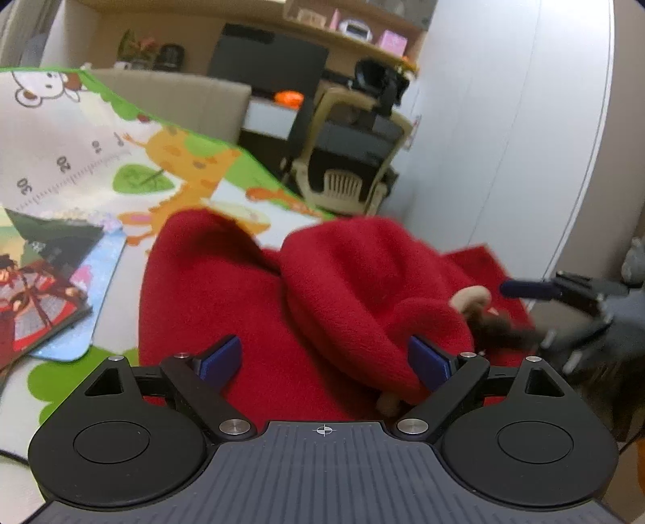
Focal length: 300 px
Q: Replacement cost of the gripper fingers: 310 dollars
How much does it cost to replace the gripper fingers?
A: 310 dollars
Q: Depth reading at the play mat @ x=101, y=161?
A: About 45.2 cm.
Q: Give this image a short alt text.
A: Robot grippers near a crumpled red cloth
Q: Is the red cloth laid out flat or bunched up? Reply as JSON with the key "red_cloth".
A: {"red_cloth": "bunched up"}
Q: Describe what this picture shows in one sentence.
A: A black and grey robot gripper is in front of a crumpled red cloth on a colourful animal-print mat, with another dark gripper at the right and a desk and chair in the background.
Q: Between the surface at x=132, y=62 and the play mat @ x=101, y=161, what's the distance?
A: About 136.5 cm.
